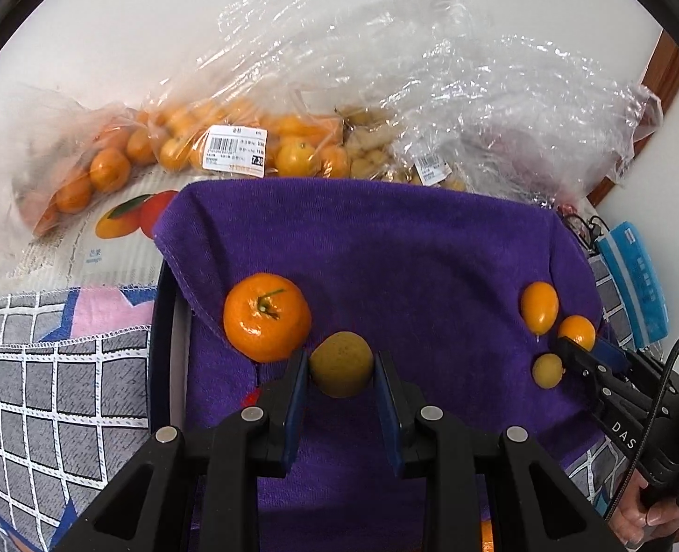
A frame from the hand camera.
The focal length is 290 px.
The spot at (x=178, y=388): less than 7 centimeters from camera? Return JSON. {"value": false}
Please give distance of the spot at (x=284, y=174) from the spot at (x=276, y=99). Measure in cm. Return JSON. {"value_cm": 6.7}
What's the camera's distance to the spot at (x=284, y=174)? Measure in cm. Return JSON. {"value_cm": 19.6}
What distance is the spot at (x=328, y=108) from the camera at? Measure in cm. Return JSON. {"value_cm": 21.4}
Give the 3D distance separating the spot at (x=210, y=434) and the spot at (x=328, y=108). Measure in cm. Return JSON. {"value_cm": 23.9}
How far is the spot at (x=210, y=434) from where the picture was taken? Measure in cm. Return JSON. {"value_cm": 6.8}
